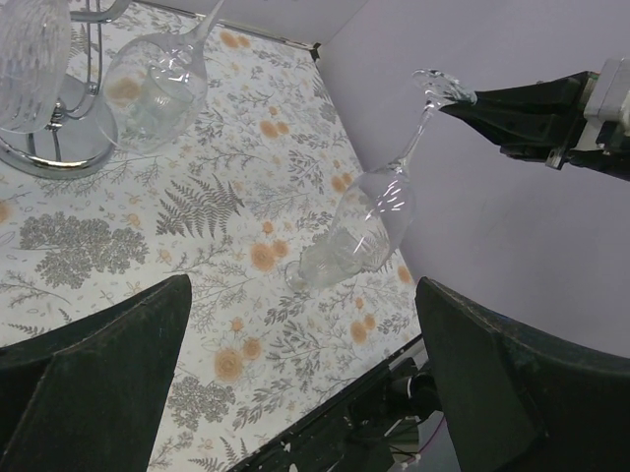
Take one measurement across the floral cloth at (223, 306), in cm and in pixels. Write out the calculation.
Actual size ≈ 42.7 cm
Endpoints: (124, 153), (296, 419)
Size in pixels = √((296 - 124)² + (419 - 153)²) = 317 px
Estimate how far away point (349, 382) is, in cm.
61.4
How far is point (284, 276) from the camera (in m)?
0.609
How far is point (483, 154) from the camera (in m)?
0.752
